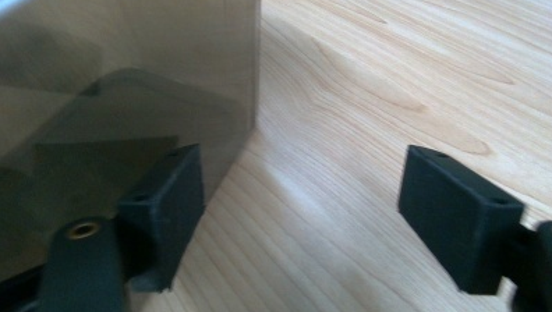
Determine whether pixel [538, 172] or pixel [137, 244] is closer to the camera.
pixel [137, 244]

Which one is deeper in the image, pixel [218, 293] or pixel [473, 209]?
pixel [218, 293]

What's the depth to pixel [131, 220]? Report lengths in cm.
6.6

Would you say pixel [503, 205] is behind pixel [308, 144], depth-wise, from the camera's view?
No.

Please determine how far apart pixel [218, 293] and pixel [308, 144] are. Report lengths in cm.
8.9

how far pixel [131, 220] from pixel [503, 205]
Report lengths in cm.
8.2

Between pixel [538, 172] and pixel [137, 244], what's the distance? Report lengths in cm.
19.0

